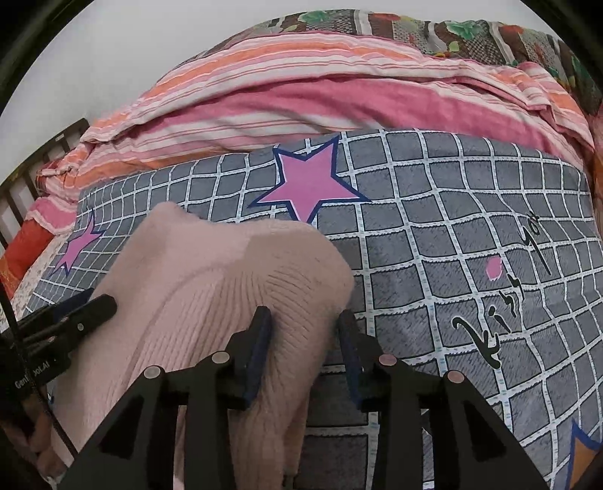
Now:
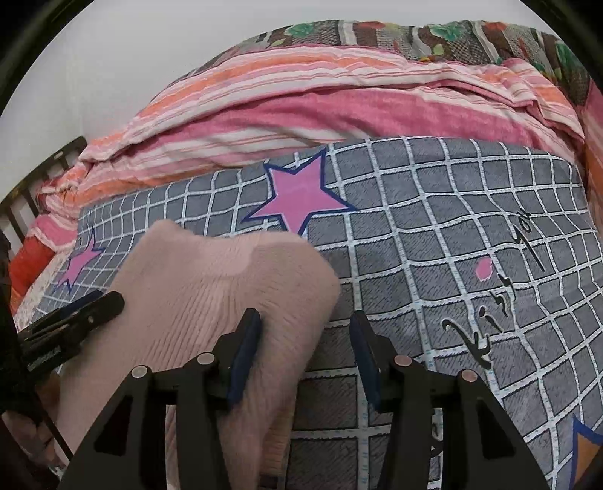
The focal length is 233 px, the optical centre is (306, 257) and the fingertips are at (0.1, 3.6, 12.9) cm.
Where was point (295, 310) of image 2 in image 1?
[308, 305]
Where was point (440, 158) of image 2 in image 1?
[454, 154]
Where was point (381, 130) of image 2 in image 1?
[396, 122]
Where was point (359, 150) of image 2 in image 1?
[373, 140]
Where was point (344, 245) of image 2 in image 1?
[355, 235]
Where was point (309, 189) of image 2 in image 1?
[320, 176]
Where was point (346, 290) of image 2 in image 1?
[357, 282]
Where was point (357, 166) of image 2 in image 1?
[370, 156]
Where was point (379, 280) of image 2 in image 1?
[391, 274]
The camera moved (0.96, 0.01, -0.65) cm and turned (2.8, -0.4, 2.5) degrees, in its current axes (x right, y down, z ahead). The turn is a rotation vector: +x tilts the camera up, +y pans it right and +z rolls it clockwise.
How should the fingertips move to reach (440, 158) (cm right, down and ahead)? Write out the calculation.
Same point in image 1: (454, 154)
Lens distortion: too large to triangulate
Depth ≈ 20.6 cm
Right of the camera ≈ 14.6 cm
Down from the camera ≈ -10.7 cm
From the fingertips = (right, down, depth) − fingertips = (14.6, -10.7, 20.6) − (0.1, 3.6, 12.9) = (14.5, -14.3, 7.7) cm
Between the fingers? no
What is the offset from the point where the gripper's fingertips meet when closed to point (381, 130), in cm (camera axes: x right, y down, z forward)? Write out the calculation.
Same point in image 1: (396, 122)
Lens distortion: too large to triangulate
Depth ≈ 23.0 cm
Right of the camera ≈ 8.8 cm
Down from the camera ≈ -14.6 cm
From the fingertips = (right, down, depth) − fingertips = (8.8, -14.6, 23.0) − (0.1, 3.6, 12.9) = (8.7, -18.2, 10.1) cm
Between the fingers? no
